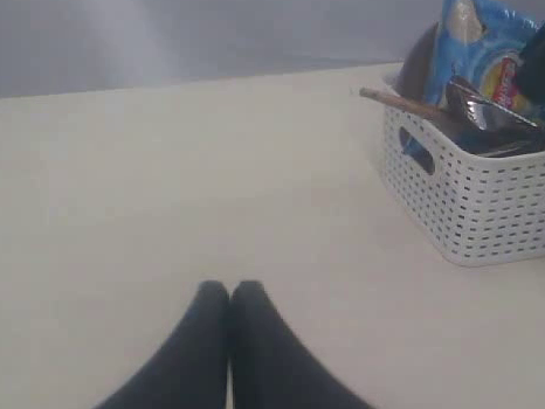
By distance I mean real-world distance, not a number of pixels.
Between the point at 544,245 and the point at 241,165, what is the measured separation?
24.6cm

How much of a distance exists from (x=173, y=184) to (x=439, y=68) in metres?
0.233

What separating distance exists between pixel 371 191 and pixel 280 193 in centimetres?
7.6

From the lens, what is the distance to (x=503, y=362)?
34.7 cm

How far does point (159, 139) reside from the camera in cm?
55.7

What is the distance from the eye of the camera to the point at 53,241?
0.433m

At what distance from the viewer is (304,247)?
16.83 inches

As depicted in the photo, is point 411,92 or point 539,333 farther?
point 411,92

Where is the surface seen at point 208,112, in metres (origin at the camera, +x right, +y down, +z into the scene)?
(-0.068, -0.098, 0.604)

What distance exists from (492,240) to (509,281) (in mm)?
30

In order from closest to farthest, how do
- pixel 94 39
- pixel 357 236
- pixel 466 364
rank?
1. pixel 466 364
2. pixel 357 236
3. pixel 94 39

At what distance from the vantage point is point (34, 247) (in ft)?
1.407

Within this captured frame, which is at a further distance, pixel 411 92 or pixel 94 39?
pixel 94 39

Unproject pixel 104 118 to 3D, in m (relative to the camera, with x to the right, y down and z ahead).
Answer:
(-0.177, -0.091, 0.594)

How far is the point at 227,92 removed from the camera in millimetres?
646

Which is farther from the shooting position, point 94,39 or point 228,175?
point 94,39

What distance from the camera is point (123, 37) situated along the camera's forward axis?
2.174 ft

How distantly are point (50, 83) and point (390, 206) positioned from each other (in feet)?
1.467

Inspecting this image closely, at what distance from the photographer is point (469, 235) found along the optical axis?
393 mm

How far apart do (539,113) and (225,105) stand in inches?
12.17

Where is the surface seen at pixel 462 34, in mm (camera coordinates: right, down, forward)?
(136, -123, 423)

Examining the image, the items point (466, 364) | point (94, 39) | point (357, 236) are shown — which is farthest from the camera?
point (94, 39)

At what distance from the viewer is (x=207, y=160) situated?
0.525m
